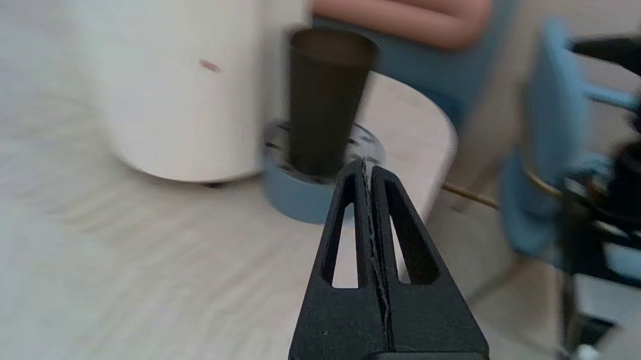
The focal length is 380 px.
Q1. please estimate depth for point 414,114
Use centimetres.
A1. roughly 54.5 cm

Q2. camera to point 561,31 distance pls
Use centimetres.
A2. roughly 81.2 cm

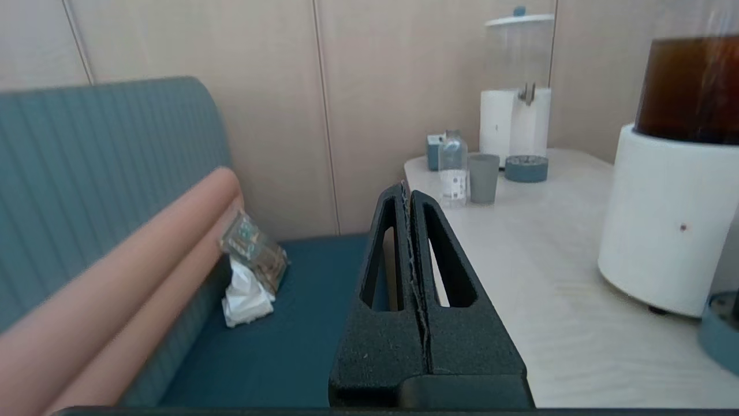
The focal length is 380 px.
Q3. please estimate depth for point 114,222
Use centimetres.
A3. roughly 74.6 cm

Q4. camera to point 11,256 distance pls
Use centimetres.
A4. roughly 52.3 cm

